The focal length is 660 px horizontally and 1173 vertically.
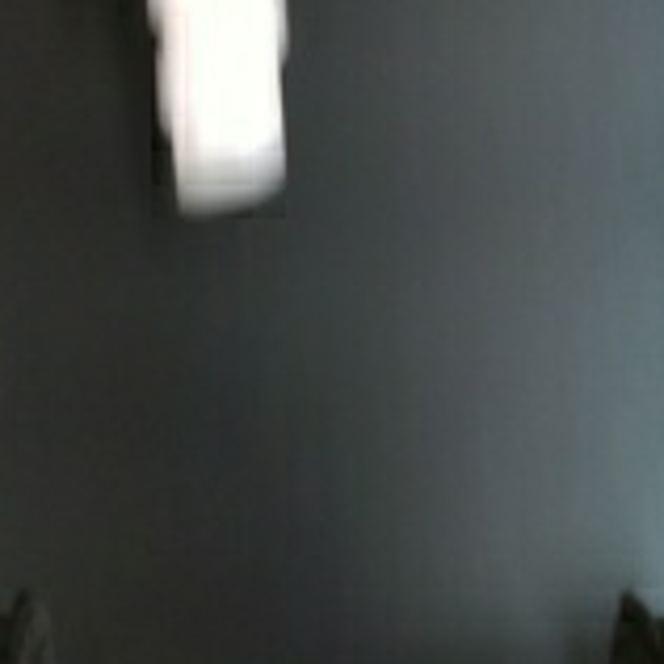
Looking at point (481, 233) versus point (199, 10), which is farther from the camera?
point (481, 233)

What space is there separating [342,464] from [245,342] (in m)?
0.027

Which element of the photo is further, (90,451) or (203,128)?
(90,451)

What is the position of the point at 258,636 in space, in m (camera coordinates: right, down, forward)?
(-0.017, 0.039, 0.152)

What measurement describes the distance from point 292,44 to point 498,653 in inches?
3.62

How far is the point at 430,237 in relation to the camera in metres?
0.144

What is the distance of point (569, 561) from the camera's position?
0.158 metres

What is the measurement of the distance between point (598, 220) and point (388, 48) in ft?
0.167

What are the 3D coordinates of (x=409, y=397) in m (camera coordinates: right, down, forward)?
(0.017, 0.008, 0.148)

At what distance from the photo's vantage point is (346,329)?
0.145 metres

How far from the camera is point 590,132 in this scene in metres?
0.146

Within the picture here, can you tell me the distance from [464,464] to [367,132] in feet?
0.156

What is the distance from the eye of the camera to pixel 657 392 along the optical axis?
15.5cm

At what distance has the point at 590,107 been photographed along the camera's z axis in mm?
145

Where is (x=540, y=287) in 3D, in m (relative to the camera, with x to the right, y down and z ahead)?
(0.045, -0.005, 0.149)

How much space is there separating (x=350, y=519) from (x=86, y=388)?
2.38 inches

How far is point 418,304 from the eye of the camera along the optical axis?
0.479 ft

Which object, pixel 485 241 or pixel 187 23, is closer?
pixel 187 23

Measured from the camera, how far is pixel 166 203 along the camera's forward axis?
13.7 centimetres

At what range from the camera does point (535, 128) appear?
144mm

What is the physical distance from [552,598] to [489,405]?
3.1cm
